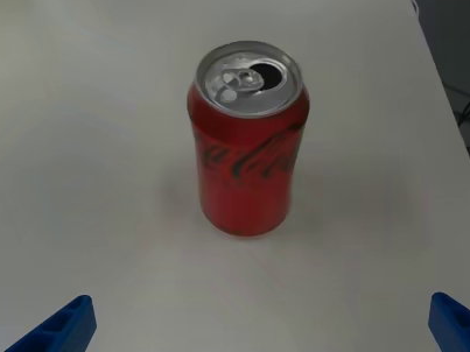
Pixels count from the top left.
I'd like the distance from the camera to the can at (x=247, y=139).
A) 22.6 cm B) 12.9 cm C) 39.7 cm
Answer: A
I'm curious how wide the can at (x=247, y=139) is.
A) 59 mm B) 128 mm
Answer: A
